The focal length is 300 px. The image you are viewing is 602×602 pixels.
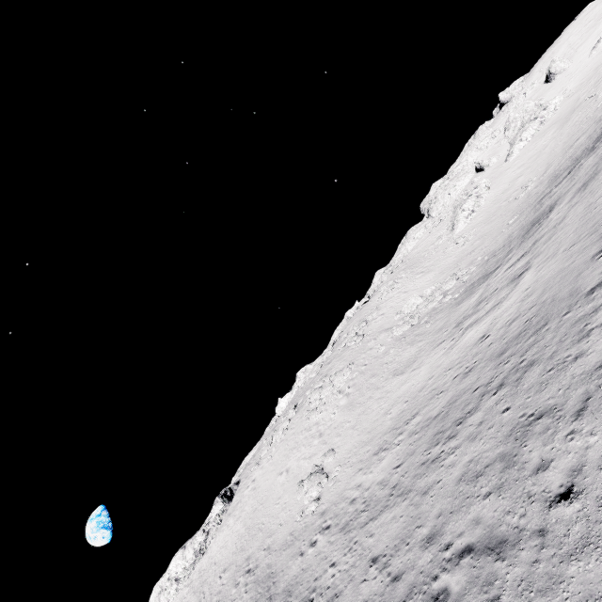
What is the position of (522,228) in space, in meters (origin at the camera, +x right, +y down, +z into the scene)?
(20.40, -6.71, 27.72)

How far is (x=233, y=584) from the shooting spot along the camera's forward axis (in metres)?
21.4

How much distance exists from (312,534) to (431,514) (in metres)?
10.5

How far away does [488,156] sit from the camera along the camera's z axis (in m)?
57.0

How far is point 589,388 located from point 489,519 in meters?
4.55

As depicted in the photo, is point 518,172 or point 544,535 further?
point 518,172

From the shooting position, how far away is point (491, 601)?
6504mm

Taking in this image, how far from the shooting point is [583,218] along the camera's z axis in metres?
17.2

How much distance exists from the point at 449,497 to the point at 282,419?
34.0 m

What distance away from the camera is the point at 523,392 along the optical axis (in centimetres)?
1075

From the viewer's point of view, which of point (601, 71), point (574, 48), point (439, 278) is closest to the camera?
point (439, 278)

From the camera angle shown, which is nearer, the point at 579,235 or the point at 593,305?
the point at 593,305

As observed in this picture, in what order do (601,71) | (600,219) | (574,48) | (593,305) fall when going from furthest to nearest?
(574,48)
(601,71)
(600,219)
(593,305)

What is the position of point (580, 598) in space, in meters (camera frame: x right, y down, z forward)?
(4.85, 5.16, 5.22)

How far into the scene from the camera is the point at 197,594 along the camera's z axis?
26125mm

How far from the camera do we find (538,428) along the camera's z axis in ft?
29.3

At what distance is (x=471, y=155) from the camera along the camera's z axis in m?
63.4

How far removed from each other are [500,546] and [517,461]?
2.42 meters

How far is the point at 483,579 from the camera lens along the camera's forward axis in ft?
23.0

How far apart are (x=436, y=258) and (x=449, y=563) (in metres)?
40.7

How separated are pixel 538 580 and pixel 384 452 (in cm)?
1260

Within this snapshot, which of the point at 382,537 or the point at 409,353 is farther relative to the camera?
the point at 409,353

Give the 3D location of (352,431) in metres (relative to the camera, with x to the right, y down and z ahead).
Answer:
(4.12, 10.47, 24.19)
